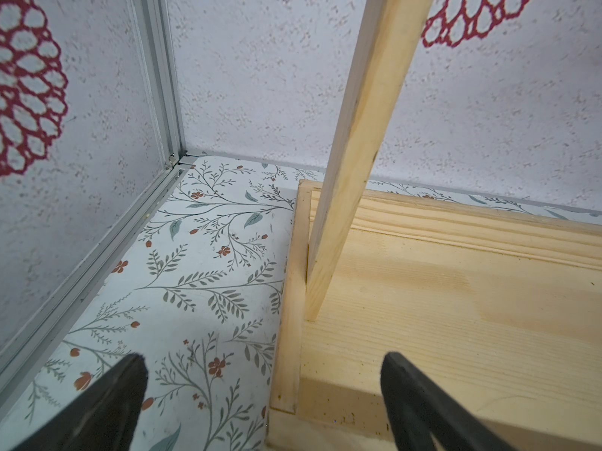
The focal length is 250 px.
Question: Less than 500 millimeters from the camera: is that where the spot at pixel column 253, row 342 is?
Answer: Yes

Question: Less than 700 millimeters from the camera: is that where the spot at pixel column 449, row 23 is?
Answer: Yes

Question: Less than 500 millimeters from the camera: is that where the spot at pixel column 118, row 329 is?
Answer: Yes

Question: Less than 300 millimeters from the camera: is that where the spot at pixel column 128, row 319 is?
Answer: Yes

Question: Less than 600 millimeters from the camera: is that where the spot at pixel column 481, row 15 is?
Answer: Yes

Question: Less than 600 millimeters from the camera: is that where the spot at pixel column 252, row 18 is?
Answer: Yes

